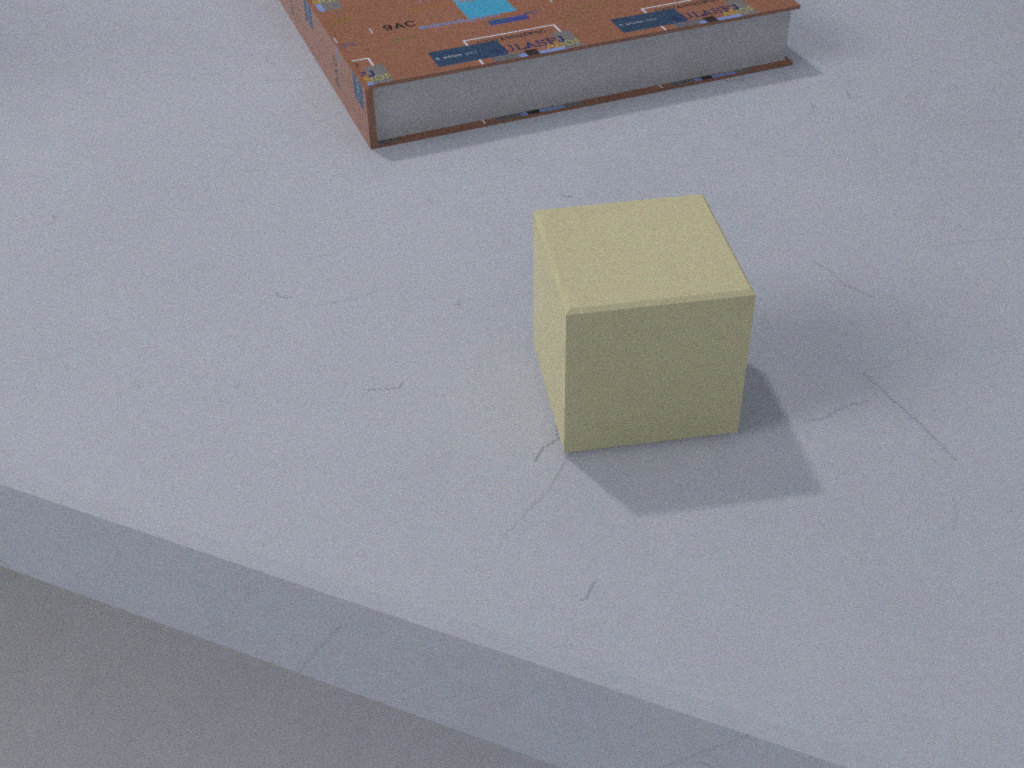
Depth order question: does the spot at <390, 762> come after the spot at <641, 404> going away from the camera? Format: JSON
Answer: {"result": true}
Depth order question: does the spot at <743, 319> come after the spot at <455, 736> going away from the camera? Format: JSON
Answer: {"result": false}
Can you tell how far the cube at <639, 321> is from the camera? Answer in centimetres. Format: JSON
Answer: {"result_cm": 21.6}
